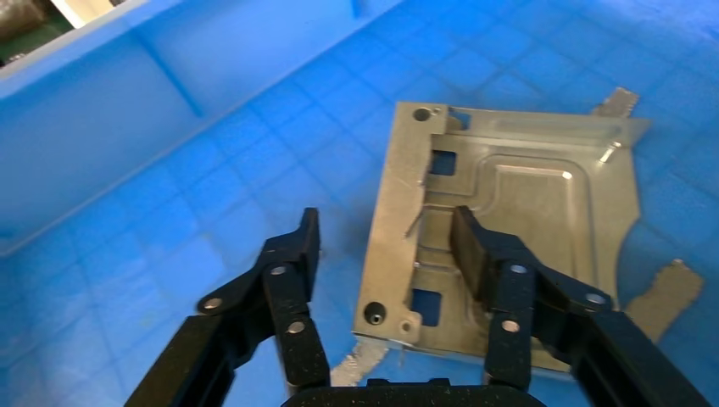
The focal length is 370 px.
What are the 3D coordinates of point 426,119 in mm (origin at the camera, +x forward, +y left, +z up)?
(197, -35, 47)

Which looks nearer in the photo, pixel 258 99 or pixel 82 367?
pixel 82 367

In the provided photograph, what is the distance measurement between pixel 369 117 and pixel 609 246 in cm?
16.4

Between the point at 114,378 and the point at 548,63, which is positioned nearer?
the point at 114,378

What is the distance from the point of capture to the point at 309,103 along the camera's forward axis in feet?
0.889

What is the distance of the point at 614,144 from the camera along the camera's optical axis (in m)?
0.211

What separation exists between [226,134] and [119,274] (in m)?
0.116

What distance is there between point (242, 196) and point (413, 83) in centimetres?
14.5

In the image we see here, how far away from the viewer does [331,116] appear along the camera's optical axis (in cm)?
26.3

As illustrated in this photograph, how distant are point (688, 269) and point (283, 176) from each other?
0.765ft

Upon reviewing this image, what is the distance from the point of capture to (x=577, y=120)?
8.02 inches

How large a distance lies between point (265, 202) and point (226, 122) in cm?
8.0

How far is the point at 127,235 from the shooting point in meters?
0.242

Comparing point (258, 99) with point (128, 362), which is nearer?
point (128, 362)

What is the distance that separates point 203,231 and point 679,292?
26.7cm

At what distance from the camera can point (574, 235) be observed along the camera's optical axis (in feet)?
0.597

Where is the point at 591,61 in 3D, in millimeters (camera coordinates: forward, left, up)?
(257, -162, 103)

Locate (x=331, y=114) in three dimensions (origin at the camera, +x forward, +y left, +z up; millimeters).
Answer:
(264, 20, 67)

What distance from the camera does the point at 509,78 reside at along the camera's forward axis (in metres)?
0.262

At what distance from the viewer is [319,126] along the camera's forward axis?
0.854ft

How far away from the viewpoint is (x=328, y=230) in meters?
0.224
